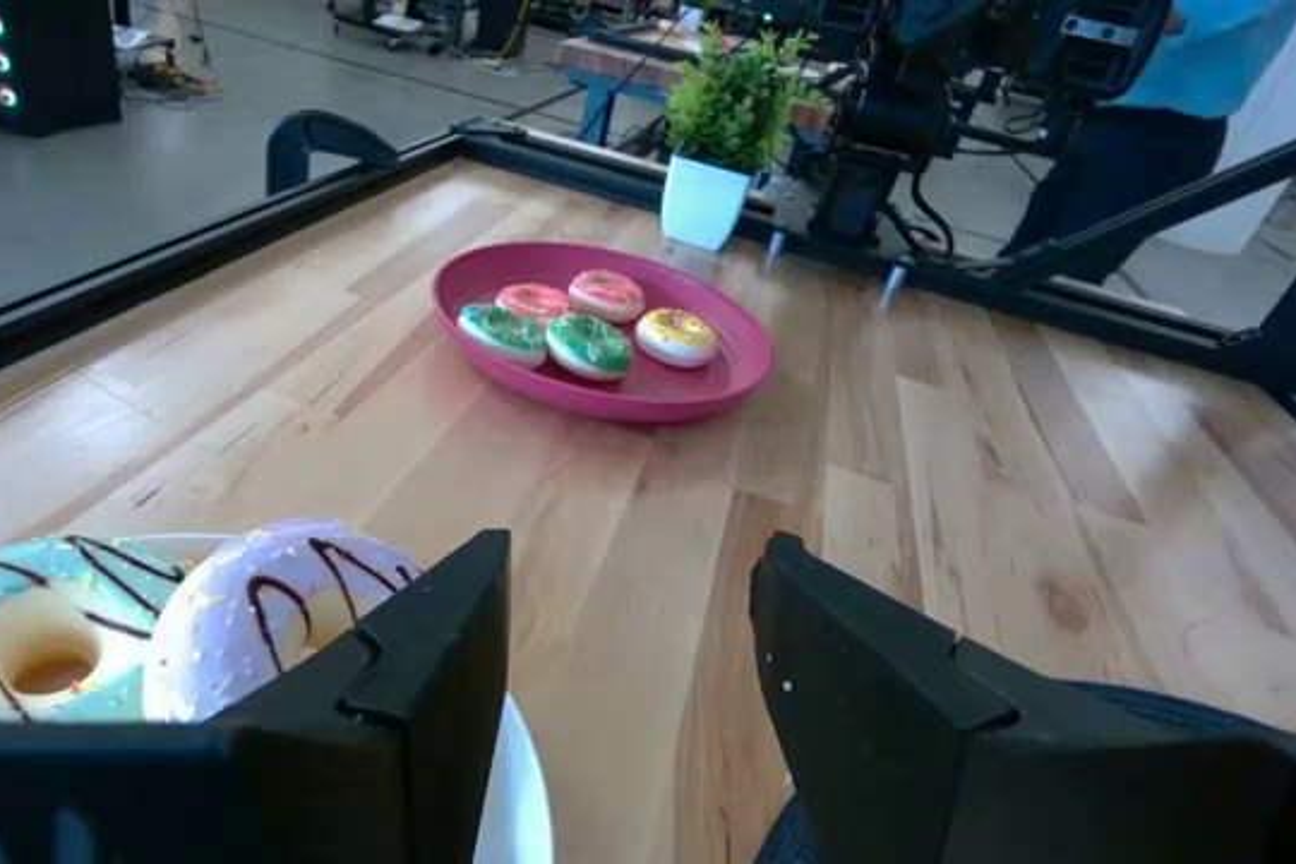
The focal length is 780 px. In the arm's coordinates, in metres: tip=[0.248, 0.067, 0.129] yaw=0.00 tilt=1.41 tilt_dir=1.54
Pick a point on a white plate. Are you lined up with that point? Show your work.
White plate: at (517, 824)
Going straight down, the gripper lands: below the picture
Offset right in the picture ~ -0.006 m
Offset up in the picture ~ 0.036 m
Picture right, in the arm's axes = (cos(yaw), sin(yaw)) = (cos(0.00), sin(0.00)) = (1.000, 0.000)
Picture up, in the arm's axes = (-sin(yaw), cos(yaw)) = (0.000, 1.000)
Move = offset right * picture right + offset up * picture up = -0.006 * (1.000, 0.000) + 0.036 * (0.000, 1.000) = (-0.006, 0.036) m
Goal = tip + move = (0.248, 0.067) + (-0.006, 0.036) = (0.242, 0.103) m
Distance to move = sqrt((-0.006)**2 + 0.036**2) = 0.036 m
Lined up (within 0.02 m)? 0.036 >= 0.02, so no
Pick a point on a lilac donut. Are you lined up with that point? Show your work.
Lilac donut: at (306, 574)
Going straight down, the gripper lands: below the picture
Offset right in the picture ~ -0.057 m
Offset up in the picture ~ 0.031 m
Picture right, in the arm's axes = (cos(yaw), sin(yaw)) = (cos(0.00), sin(0.00)) = (1.000, 0.000)
Picture up, in the arm's axes = (-sin(yaw), cos(yaw)) = (0.000, 1.000)
Move = offset right * picture right + offset up * picture up = -0.057 * (1.000, 0.000) + 0.031 * (0.000, 1.000) = (-0.057, 0.031) m
Goal = tip + move = (0.248, 0.067) + (-0.057, 0.031) = (0.191, 0.098) m
Distance to move = sqrt((-0.057)**2 + 0.031**2) = 0.065 m
Lined up (within 0.02 m)? 0.065 >= 0.02, so no
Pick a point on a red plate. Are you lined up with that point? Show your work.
Red plate: at (668, 399)
Going straight down, the gripper lands: below the picture
Offset right in the picture ~ 0.060 m
Offset up in the picture ~ 0.293 m
Picture right, in the arm's axes = (cos(yaw), sin(yaw)) = (cos(0.00), sin(0.00)) = (1.000, 0.000)
Picture up, in the arm's axes = (-sin(yaw), cos(yaw)) = (0.000, 1.000)
Move = offset right * picture right + offset up * picture up = 0.060 * (1.000, 0.000) + 0.293 * (0.000, 1.000) = (0.060, 0.293) m
Goal = tip + move = (0.248, 0.067) + (0.060, 0.293) = (0.308, 0.360) m
Distance to move = sqrt(0.060**2 + 0.293**2) = 0.299 m
Lined up (within 0.02 m)? 0.299 >= 0.02, so no
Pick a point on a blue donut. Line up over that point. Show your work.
Blue donut: at (10, 644)
Going straight down, the gripper lands: below the picture
Offset right in the picture ~ -0.118 m
Offset up in the picture ~ 0.032 m
Picture right, in the arm's axes = (cos(yaw), sin(yaw)) = (cos(0.00), sin(0.00)) = (1.000, 0.000)
Picture up, in the arm's axes = (-sin(yaw), cos(yaw)) = (0.000, 1.000)
Move = offset right * picture right + offset up * picture up = -0.118 * (1.000, 0.000) + 0.032 * (0.000, 1.000) = (-0.118, 0.032) m
Goal = tip + move = (0.248, 0.067) + (-0.118, 0.032) = (0.130, 0.099) m
Distance to move = sqrt((-0.118)**2 + 0.032**2) = 0.122 m
Lined up before moving (within 0.02 m)? 0.122 >= 0.02, so no
